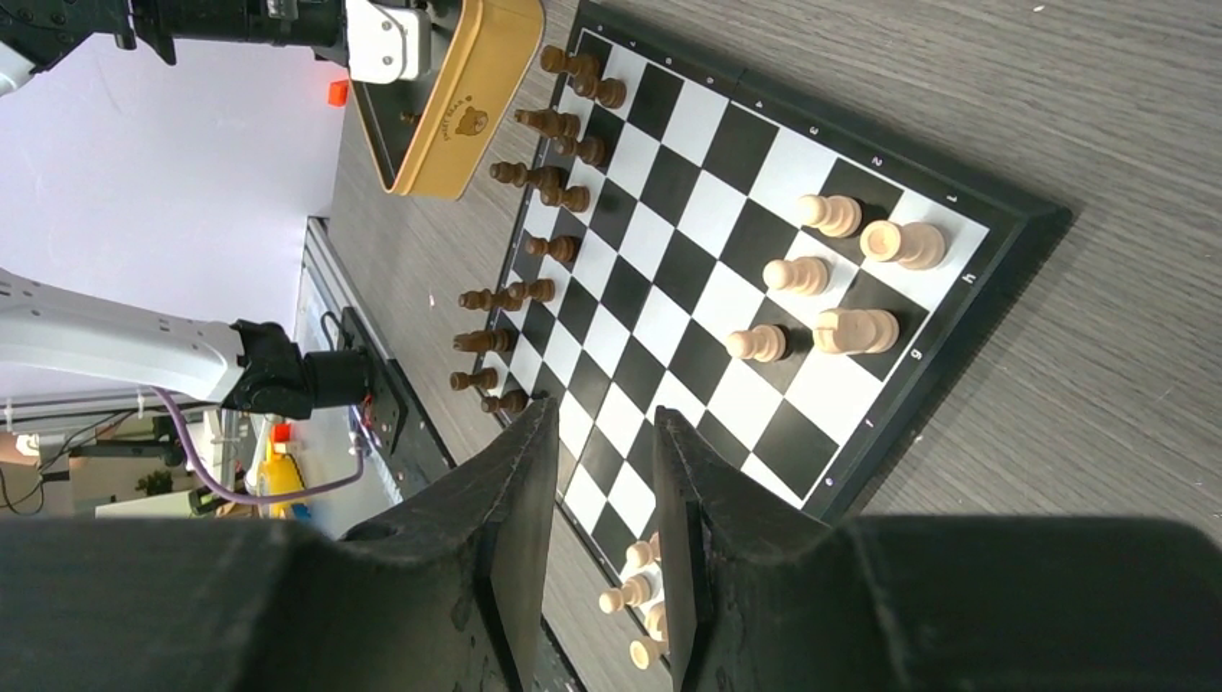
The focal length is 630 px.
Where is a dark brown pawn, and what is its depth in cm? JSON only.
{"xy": [562, 248], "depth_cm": 37.3}
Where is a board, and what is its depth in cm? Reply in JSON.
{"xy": [727, 144], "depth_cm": 28.5}
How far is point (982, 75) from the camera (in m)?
0.218
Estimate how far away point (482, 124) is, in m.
0.464
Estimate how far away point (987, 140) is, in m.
0.217
